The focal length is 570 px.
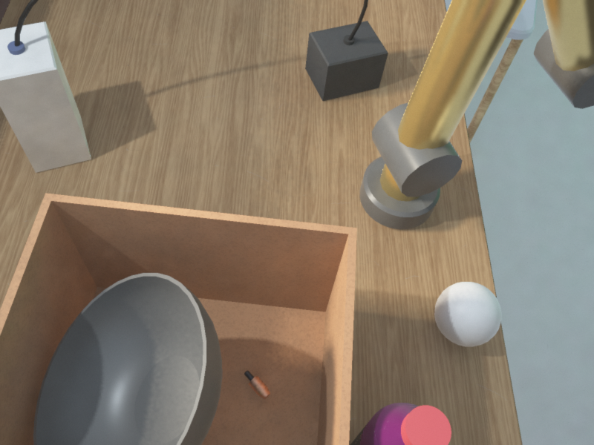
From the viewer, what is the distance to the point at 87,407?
0.480 m

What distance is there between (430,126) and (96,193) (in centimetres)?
39.1

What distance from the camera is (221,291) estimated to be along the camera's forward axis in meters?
0.593

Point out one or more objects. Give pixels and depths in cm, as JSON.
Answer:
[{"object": "plug", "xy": [258, 385], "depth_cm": 55.8}, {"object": "ball", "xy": [468, 314], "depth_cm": 56.1}, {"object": "bowl", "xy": [133, 369], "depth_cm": 49.4}]

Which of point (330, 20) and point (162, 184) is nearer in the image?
point (162, 184)

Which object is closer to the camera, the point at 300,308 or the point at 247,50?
the point at 300,308

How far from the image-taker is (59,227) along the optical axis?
49.2 centimetres

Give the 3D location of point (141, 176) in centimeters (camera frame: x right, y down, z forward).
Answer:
(-18.9, -5.6, 69.4)

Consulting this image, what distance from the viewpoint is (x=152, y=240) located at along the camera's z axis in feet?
1.683

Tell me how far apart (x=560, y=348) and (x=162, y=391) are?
1341mm

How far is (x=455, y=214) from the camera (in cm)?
69.8

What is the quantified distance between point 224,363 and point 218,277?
3.49 inches

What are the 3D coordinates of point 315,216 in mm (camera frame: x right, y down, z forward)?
(22, -7, 681)

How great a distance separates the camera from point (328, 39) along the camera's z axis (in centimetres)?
74.6

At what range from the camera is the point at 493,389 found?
1.927 ft

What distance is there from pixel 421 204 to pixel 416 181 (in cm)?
6.5

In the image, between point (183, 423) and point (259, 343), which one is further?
point (259, 343)

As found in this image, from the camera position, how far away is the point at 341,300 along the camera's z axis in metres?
0.474
